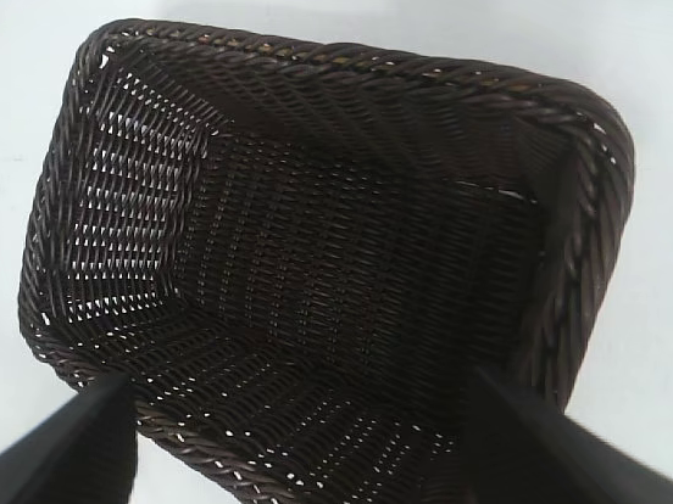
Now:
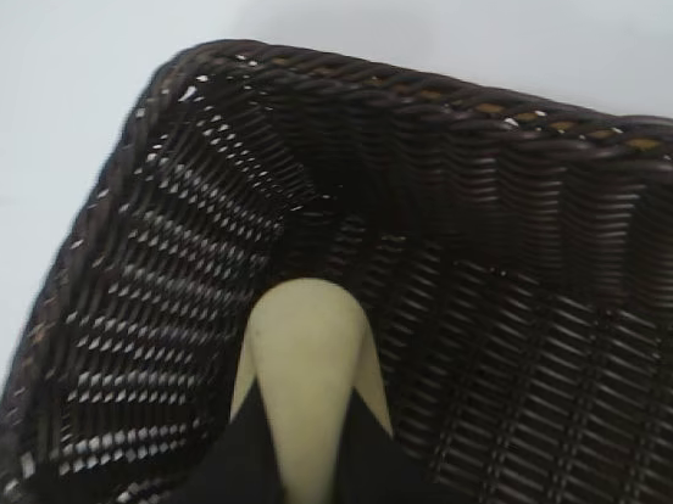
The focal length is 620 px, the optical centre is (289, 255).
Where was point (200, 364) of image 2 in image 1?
[161, 251]
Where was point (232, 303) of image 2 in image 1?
[176, 207]
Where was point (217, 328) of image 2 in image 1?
[168, 225]
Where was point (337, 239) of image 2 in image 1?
[243, 150]
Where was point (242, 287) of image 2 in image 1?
[181, 195]
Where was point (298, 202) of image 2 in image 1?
[214, 128]
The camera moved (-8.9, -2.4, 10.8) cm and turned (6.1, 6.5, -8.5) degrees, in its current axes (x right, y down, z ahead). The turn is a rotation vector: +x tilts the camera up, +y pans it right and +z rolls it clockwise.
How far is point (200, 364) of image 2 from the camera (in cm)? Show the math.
In image 1: (161, 251)
Lens distortion: small
With the camera's turn undone = (161, 251) rotated by (-6.1, -6.5, 8.5) degrees = (82, 293)
Disparity in x = 82 - 200 = -118 px
Pixels from centre = 82 - 289 = -207 px
Depth = (focal length * move right - pixels from centre * move ahead) / disparity = (620 * (-8.9) - (-207) * 10.8) / (-118) = (-5518 - (-2235.6)) / (-118) = -3282.4 / (-118) = 27.8 cm
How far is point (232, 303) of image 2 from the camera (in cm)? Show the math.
In image 1: (176, 207)
Lens distortion: small
With the camera's turn undone = (176, 207) rotated by (-6.1, -6.5, 8.5) degrees = (106, 251)
Disparity in x = 106 - 232 = -126 px
Pixels from centre = 106 - 289 = -183 px
Depth = (focal length * move right - pixels from centre * move ahead) / disparity = (620 * (-8.9) - (-183) * 10.8) / (-126) = (-5518 - (-1976.4)) / (-126) = -3541.6 / (-126) = 28.1 cm
